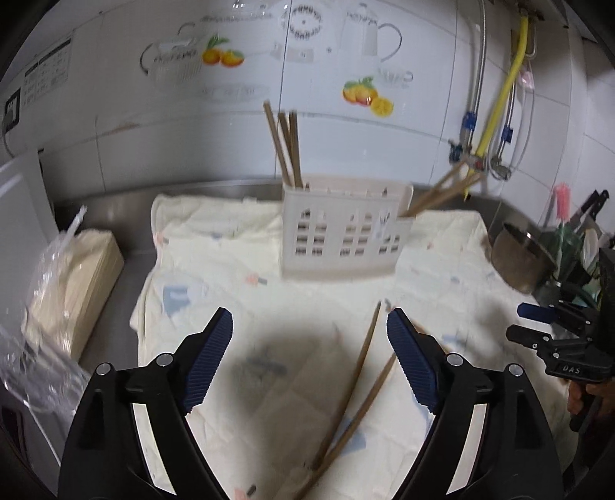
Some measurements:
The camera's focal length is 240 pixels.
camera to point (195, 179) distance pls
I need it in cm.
roughly 35.2cm
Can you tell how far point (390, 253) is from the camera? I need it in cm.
roughly 35.0cm
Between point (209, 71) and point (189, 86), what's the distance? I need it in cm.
roughly 3.7cm
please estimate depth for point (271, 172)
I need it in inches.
roughly 15.0in
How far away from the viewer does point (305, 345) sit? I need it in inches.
roughly 10.2in
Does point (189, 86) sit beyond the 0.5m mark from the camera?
no
